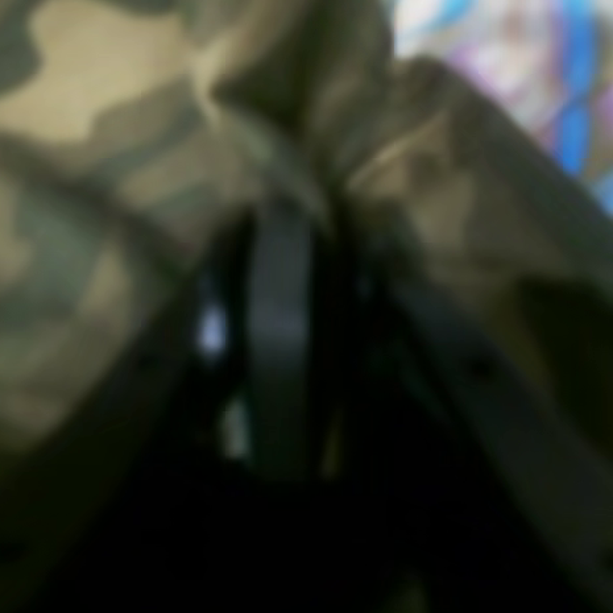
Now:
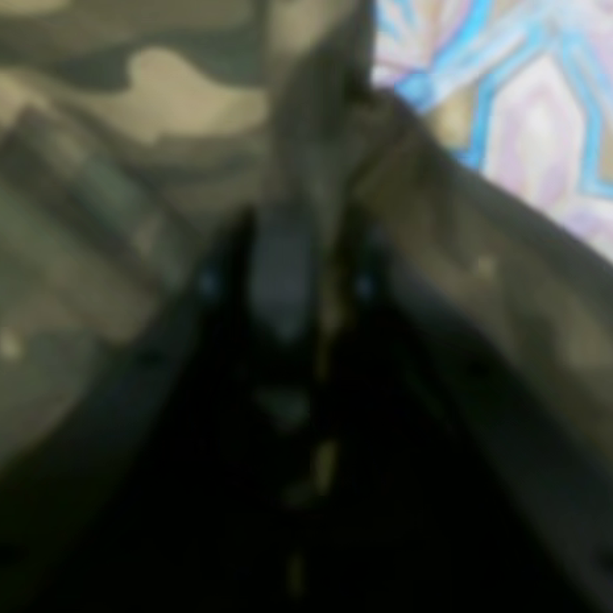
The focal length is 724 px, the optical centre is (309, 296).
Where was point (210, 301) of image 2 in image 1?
on the gripper
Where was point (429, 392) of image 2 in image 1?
on the gripper
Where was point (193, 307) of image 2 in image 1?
on the gripper
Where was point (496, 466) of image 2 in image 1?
on the gripper
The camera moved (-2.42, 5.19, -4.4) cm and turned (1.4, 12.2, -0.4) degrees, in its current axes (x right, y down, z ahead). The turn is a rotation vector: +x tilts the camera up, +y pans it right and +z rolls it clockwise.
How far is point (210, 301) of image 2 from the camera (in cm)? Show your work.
Same point in image 1: it moves with the camera, so can't triangulate
Depth: about 9.5 cm
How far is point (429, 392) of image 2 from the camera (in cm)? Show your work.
Same point in image 1: it moves with the camera, so can't triangulate
Depth: about 8.5 cm
